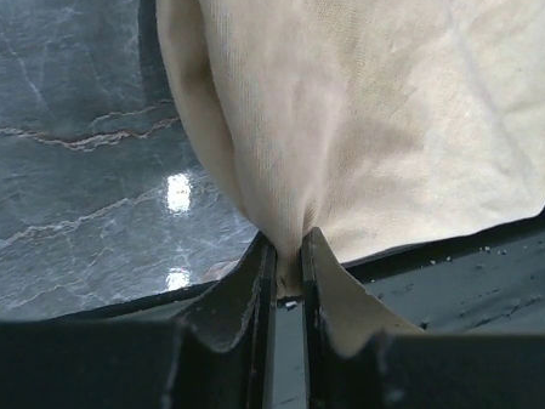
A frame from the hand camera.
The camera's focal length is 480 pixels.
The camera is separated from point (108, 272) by 171 millimetres.
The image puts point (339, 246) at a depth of 163 millimetres.
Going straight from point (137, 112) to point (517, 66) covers 154 millimetres.
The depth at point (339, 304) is 88 millimetres.
